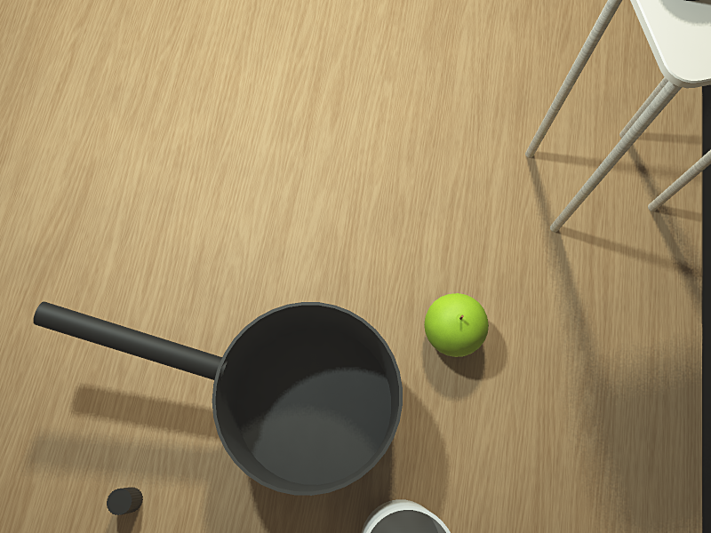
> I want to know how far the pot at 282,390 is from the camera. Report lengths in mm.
644 mm
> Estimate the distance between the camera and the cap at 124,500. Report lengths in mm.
587 mm
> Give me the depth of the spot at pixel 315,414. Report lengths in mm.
637 mm
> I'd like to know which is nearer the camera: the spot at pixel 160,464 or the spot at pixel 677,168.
the spot at pixel 160,464
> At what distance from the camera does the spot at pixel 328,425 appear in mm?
634 mm
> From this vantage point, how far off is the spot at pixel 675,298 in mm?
676 mm
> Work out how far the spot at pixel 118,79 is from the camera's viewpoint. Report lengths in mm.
762 mm
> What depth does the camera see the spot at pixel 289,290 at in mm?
681 mm
